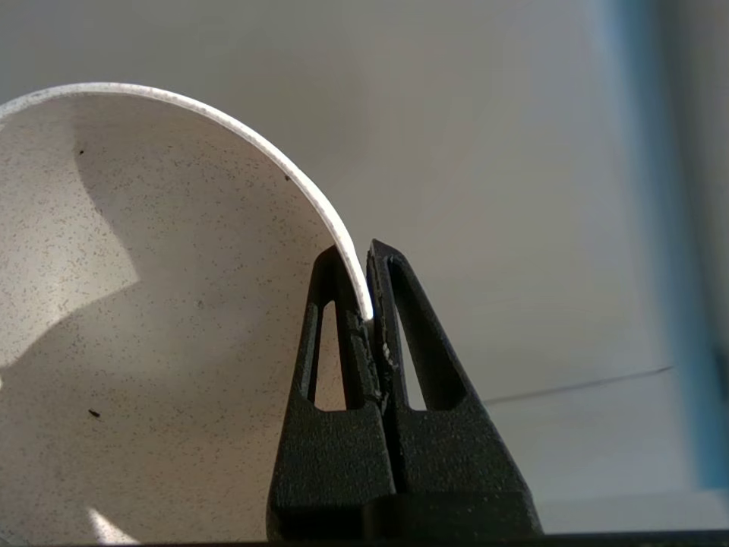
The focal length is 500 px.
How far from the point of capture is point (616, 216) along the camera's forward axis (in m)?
0.229

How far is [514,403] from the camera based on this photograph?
32.0 cm

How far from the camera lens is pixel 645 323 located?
26.5cm

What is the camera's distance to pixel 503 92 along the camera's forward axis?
0.660 feet

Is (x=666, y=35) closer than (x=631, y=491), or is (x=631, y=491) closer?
(x=666, y=35)

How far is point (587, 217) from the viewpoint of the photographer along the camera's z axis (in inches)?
9.12

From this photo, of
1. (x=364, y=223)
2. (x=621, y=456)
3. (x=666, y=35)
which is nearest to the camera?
(x=666, y=35)

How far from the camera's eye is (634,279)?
0.249m

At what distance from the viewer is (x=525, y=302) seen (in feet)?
0.875

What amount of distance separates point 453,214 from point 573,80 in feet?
0.241

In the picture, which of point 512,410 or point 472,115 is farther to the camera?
point 512,410

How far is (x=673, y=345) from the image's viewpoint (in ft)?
0.889

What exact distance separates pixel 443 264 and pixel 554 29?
0.114m

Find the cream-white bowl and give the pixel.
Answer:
(91,320)

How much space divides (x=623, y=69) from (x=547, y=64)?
1.06 inches

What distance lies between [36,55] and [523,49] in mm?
205

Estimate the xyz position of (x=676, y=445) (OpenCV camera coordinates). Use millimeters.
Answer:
(196, 109, 325)

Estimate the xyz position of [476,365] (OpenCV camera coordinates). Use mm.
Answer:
(66, 56, 302)
